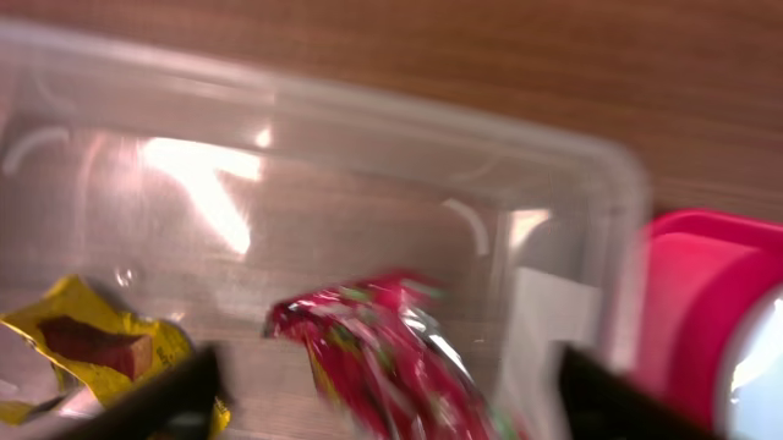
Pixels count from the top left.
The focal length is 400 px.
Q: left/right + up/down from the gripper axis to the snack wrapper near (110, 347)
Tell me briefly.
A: Shift 13.5 cm left and 6.6 cm down.
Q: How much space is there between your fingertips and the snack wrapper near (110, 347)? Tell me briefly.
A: Estimated at 16.7 cm.
